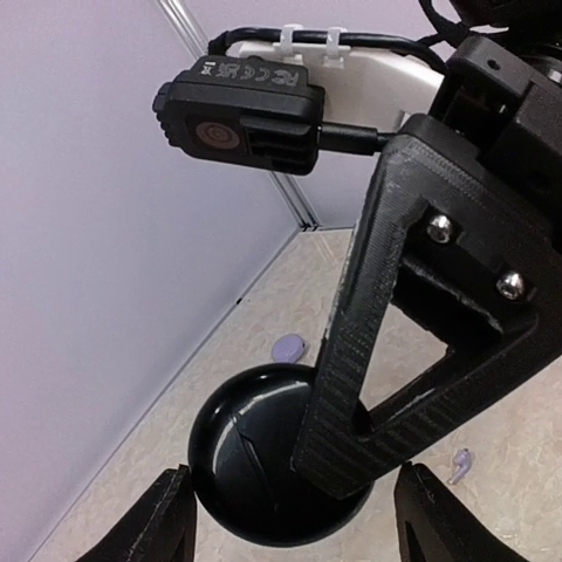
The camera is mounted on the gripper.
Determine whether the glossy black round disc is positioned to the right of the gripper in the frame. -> Nope
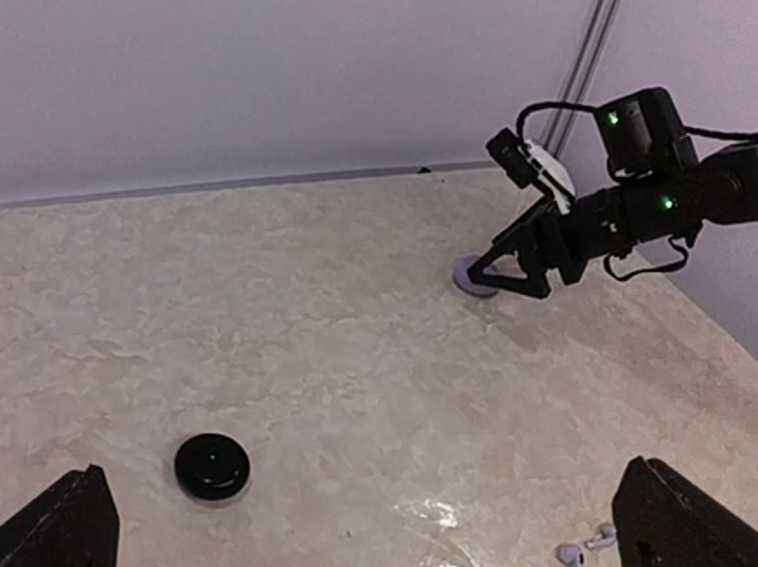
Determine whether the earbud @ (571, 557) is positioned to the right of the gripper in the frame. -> Yep
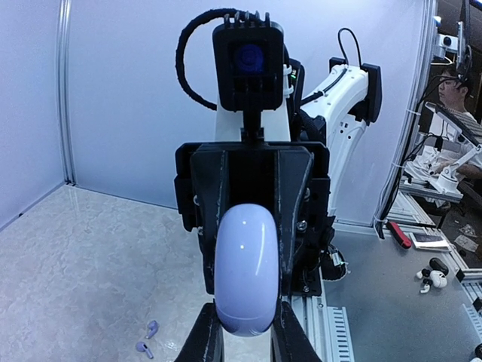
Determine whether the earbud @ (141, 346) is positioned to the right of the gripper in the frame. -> Nope
